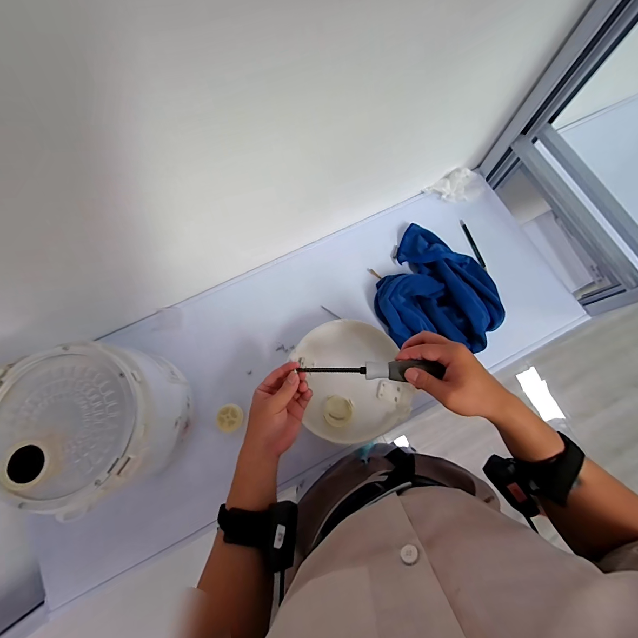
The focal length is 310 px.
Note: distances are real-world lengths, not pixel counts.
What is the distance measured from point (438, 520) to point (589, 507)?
0.589 feet

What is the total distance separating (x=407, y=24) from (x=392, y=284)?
43.9cm

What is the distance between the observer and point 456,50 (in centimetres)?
52.2

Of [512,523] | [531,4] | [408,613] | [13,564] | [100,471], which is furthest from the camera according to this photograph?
[13,564]

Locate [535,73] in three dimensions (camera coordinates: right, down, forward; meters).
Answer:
(0.361, -0.410, 0.511)

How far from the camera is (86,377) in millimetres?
390

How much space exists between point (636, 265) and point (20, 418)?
0.981m

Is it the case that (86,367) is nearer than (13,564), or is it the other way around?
(86,367)

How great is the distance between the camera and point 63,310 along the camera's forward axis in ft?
1.624

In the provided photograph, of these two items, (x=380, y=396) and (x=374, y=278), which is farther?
(x=374, y=278)

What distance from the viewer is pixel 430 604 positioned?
0.728 ft

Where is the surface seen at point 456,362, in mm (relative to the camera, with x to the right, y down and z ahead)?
(169, 53, 376)

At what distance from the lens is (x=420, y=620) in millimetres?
212

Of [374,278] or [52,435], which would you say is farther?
[374,278]

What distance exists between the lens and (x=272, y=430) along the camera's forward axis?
1.387 ft

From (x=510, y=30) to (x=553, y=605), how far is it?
2.280 feet

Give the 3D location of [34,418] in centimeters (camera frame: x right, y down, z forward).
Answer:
(-35.0, 12.3, 37.7)

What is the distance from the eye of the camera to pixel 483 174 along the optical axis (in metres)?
0.728

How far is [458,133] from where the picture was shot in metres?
0.618

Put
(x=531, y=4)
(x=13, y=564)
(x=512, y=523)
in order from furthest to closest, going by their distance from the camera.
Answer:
(x=13, y=564)
(x=531, y=4)
(x=512, y=523)

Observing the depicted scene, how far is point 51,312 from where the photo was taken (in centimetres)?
48.4

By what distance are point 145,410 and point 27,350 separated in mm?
270

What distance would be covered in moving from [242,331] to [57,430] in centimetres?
29.5
